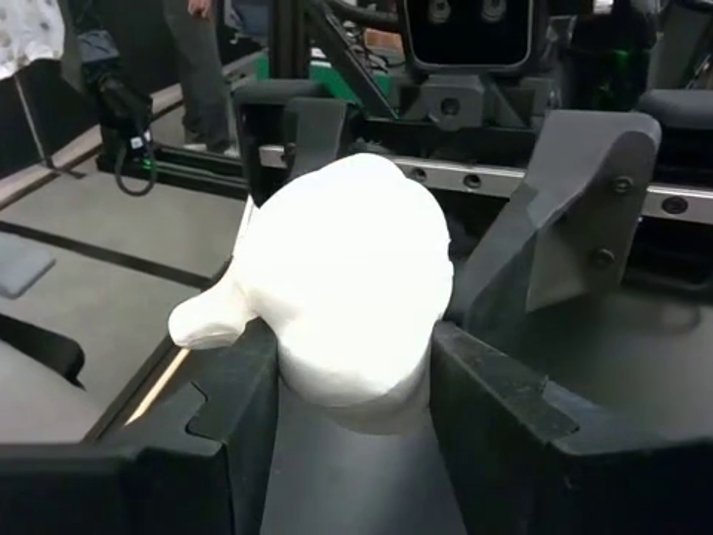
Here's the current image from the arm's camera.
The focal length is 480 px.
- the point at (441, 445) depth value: 0.10 m.
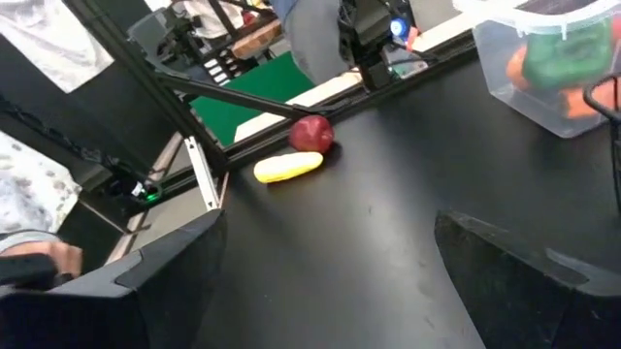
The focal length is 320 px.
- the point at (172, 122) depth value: 0.59 m.
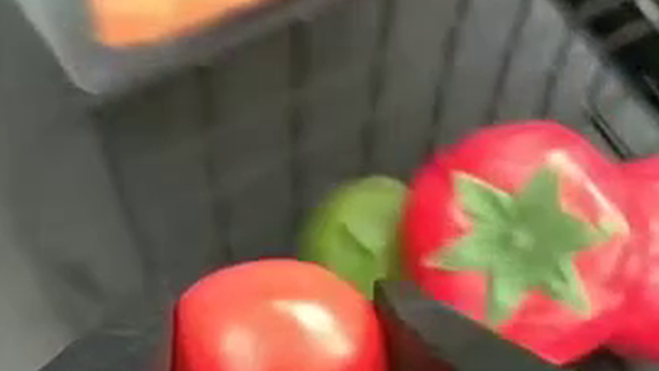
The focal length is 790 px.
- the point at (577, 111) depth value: 0.36 m.
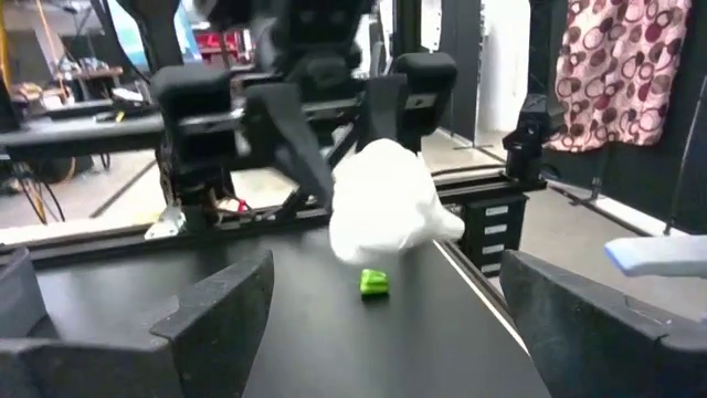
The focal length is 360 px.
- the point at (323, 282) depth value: 0.47 m.
